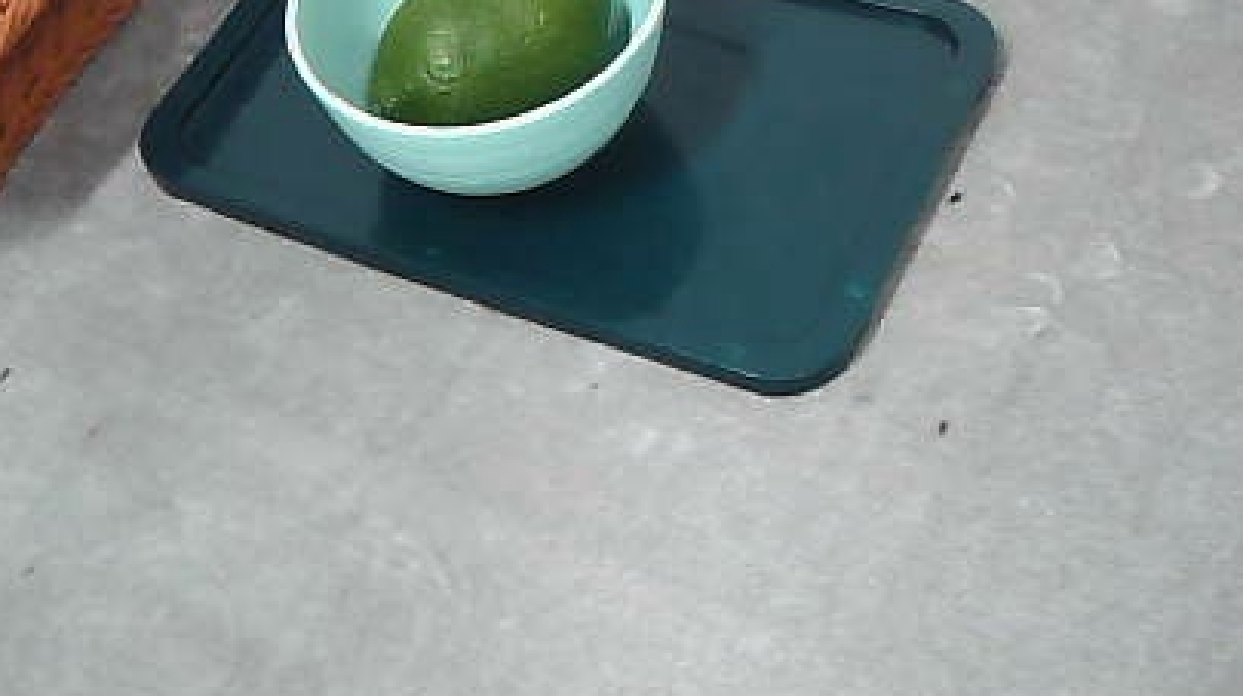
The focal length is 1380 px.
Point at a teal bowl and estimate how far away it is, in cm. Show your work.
Pixel: (468, 154)
Edge pixels: (286, 26), (661, 26)
Span in the image = 661 − 286 = 375 px
Real span ≈ 11.5 cm
Depth = focal length × real span / span in the image = 1380 × 11.5 / 375 = 42.3 cm
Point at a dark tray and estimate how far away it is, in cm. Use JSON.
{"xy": [833, 148], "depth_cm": 45.2}
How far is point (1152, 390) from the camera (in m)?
0.40
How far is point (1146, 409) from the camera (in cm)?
39.4
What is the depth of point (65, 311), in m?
0.47
